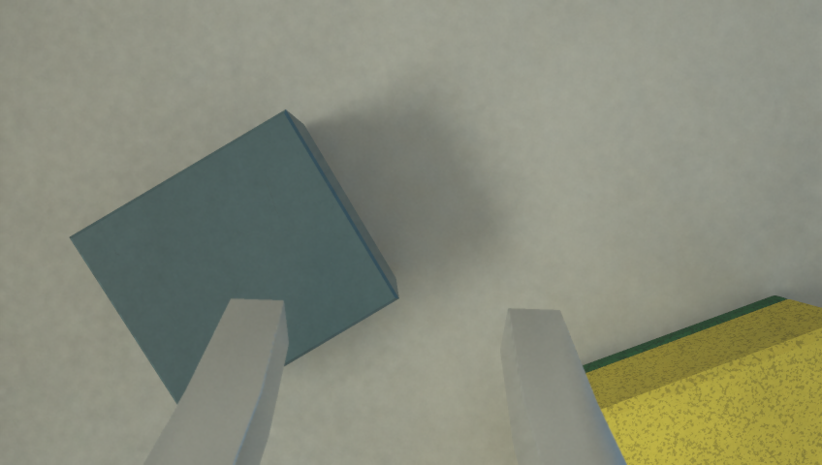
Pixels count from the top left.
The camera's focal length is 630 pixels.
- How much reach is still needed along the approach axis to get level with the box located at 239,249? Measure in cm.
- 5 cm
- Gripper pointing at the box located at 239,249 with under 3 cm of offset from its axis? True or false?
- false
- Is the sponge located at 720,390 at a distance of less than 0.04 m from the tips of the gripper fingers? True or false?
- false
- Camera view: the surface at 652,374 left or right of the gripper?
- right
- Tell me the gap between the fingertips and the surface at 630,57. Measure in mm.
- 135 mm
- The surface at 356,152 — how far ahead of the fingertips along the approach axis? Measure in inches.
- 4 in
